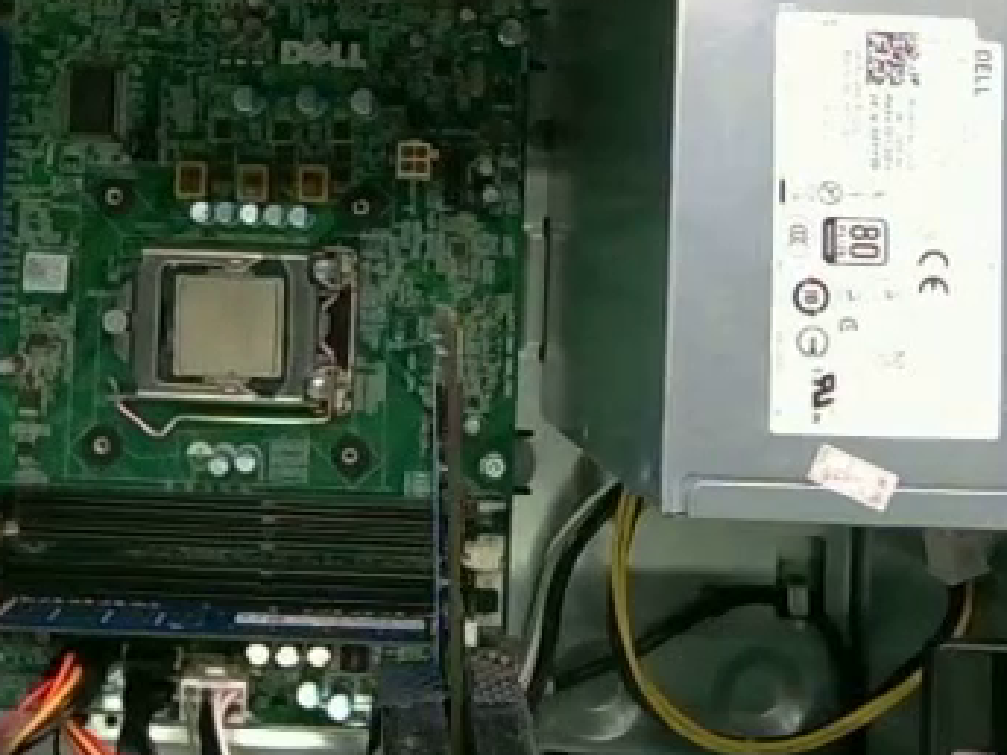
The camera is separated from the CPU socket by 35 centimeters.
The direct distance between the CPU socket at pixel (232, 329) and the motherboard at pixel (121, 332) works out to 3 centimeters.
In reality, the CPU socket is 4 centimeters wide.
Taking its longest dimension, the CPU socket measures about 7 centimeters.
